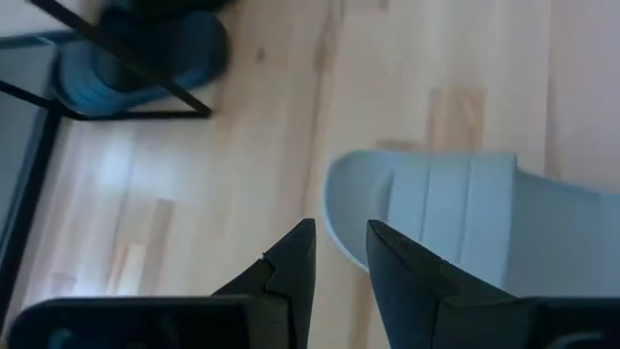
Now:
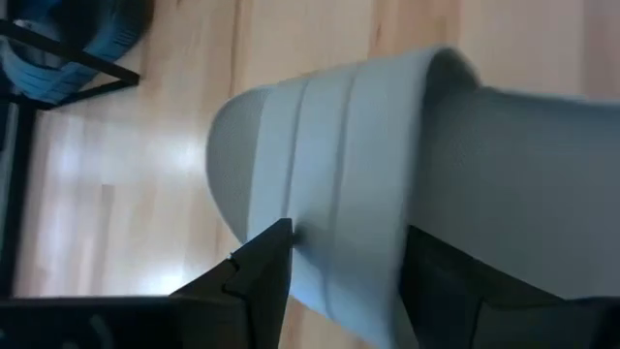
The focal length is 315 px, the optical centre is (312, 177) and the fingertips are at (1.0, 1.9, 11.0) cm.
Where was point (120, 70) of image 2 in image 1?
[195, 102]
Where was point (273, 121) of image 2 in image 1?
[407, 184]
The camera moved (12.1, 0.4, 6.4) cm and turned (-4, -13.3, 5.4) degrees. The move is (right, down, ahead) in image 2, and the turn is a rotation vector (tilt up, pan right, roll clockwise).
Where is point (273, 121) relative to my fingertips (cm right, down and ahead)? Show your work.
Match in image 1: (407, 184)
Lens distortion: small
Without the rotation = (407, 184) rotated by (4, 13.3, -5.4) degrees = (494, 148)
Disparity in x = 494 − 273 = 221 px
Pixels from centre = 494 − 312 = 182 px
Depth = (focal length × move right − pixels from centre × move ahead) / disparity = (315 × 12.1 − 182 × 6.4) / 221 = (3811.5 − 1164.8) / 221 = 2646.7 / 221 = 12.0 cm
Right of the camera = (x − centre x) × depth / focal length = (273 − 312) × 12.0 / 315 = -1.5 cm
Down from the camera = (y − centre y) × depth / focal length = (121 − 177) × 12.0 / 315 = -2.1 cm
Offset = (right, down, depth) − fingertips = (-1.5, -2.1, 12.0) − (1.0, 1.9, 11.0) = (-2.5, -4.0, 1.0) cm
Between the fingers? no
